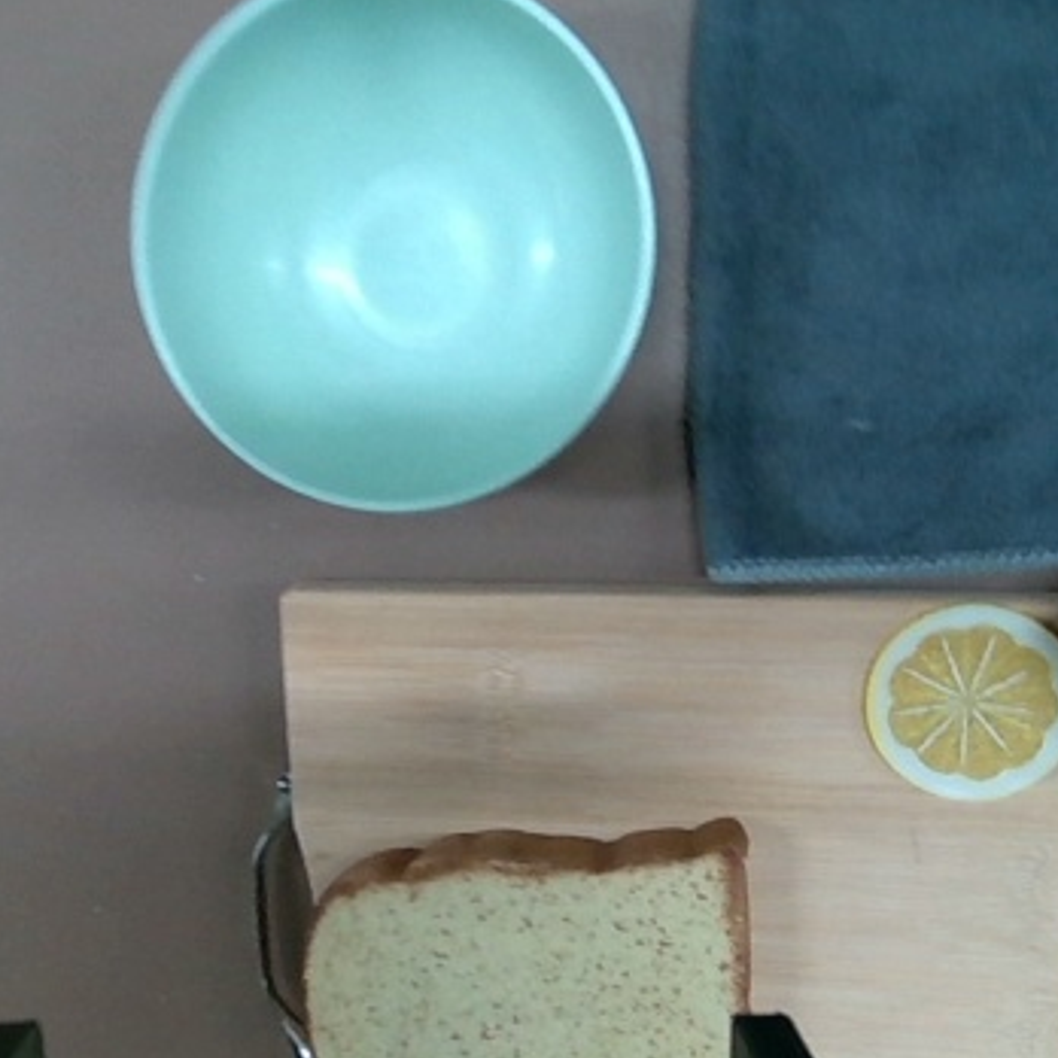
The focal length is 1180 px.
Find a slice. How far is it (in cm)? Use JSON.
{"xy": [527, 995], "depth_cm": 36.7}
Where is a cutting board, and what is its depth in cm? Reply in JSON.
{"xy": [919, 919], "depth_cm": 35.5}
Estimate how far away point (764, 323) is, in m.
0.327
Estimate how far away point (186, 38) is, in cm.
34.1
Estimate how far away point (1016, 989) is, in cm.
35.5
